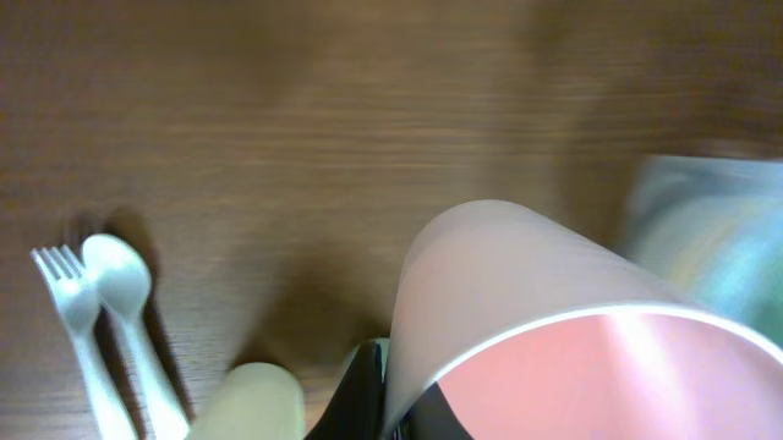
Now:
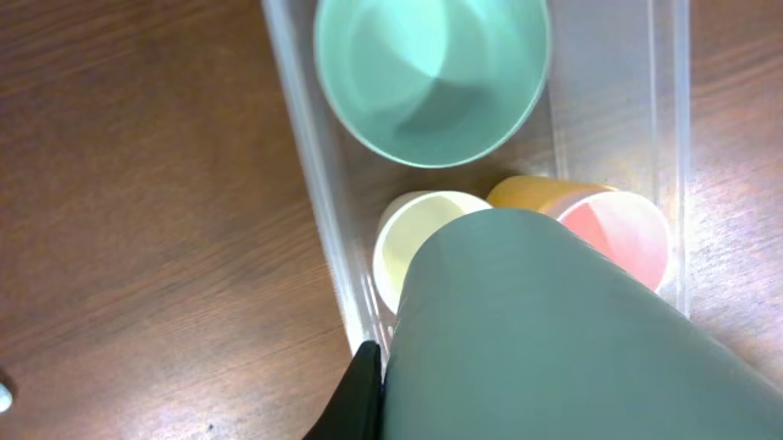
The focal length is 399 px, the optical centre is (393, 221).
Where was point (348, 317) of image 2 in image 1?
out of view
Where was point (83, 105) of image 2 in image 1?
[399, 196]
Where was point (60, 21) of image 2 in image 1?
[421, 115]
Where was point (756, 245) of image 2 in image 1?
out of view
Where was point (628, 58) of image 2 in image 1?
out of view
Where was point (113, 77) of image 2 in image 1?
[440, 181]
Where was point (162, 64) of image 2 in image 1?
[490, 185]
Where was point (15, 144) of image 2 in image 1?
[315, 210]
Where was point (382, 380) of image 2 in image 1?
on the gripper
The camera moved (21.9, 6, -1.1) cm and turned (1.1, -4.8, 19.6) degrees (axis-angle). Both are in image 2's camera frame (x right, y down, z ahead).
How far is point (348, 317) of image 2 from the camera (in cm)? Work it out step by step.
In image 1: out of view, so can't triangulate
Estimated depth ≈ 30.6 cm
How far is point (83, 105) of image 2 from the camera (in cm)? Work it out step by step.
In image 1: (399, 196)
Lens distortion: small
With the camera's turn undone = (399, 196) rotated by (-1.1, 4.8, -19.6) degrees = (424, 197)
Shift in x = 424 - 83 = 341 px
Pixels from centre = 424 - 393 = 31 px
Depth = (focal length × move right - pixels from centre × move ahead) / shift = (399 × 21.9 - 31 × (-1.1)) / 341 = (8738.1 - (-34.1)) / 341 = 8772.2 / 341 = 25.7 cm
